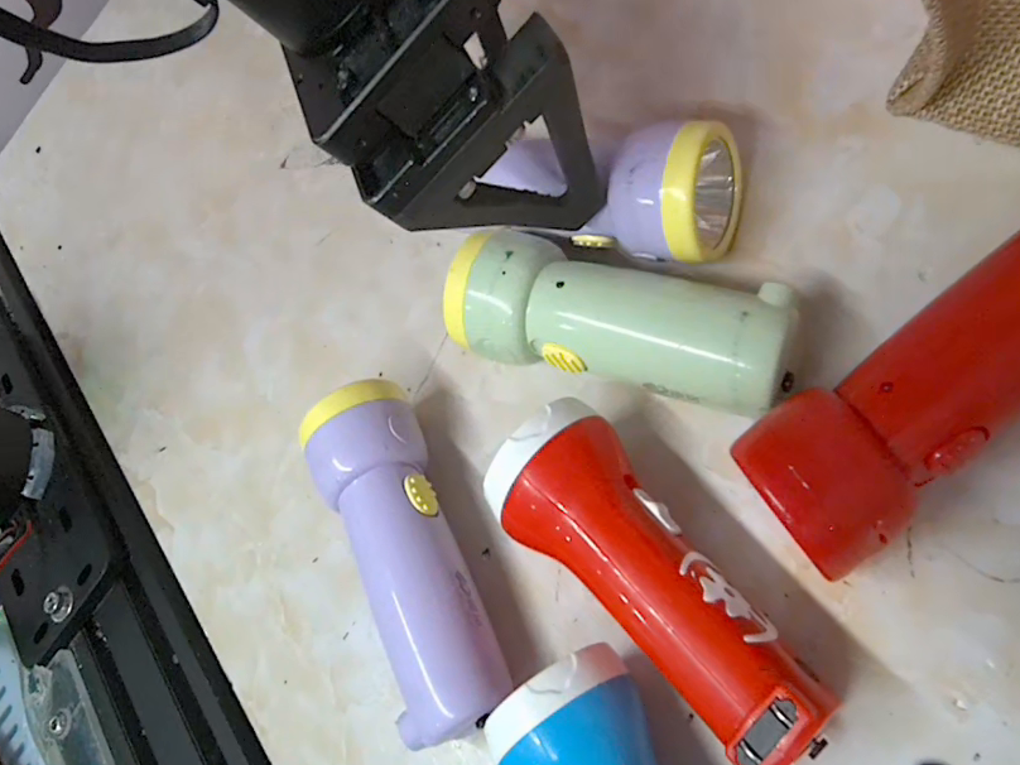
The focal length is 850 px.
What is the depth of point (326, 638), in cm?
34.4
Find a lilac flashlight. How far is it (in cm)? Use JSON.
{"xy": [364, 443], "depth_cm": 31.3}
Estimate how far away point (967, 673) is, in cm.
23.5
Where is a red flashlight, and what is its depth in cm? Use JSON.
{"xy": [566, 495], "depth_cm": 26.4}
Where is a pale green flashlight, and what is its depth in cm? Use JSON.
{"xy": [683, 337], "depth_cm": 26.9}
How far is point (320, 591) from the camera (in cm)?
35.3
